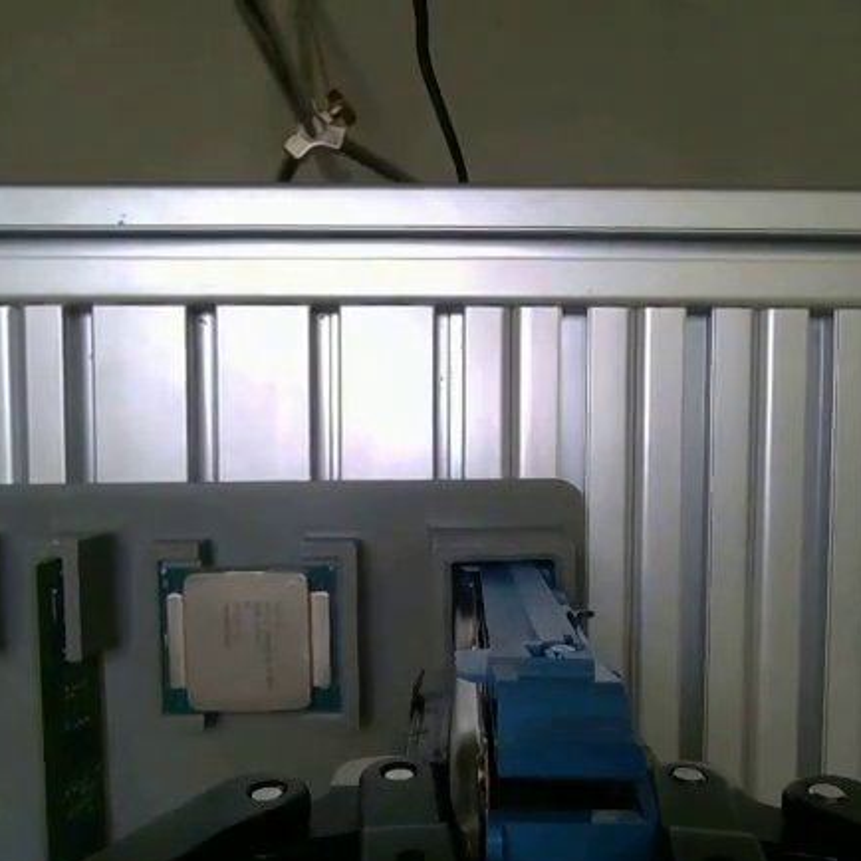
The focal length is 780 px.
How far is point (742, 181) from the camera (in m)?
1.013
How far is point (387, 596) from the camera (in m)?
0.242
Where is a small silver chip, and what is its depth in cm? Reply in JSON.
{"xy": [246, 619], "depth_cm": 22.9}
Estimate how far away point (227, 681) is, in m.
0.230
